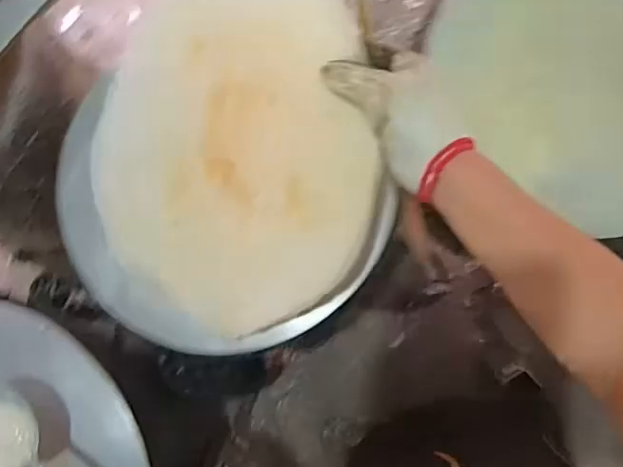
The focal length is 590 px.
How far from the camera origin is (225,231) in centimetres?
55.2

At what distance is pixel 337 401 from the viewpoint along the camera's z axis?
1.356 m

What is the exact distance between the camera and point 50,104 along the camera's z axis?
0.781m

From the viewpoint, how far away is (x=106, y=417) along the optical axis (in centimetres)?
60.8

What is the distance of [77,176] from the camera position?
0.669 meters

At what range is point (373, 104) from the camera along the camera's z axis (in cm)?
41.1

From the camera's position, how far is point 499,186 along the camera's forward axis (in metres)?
0.394
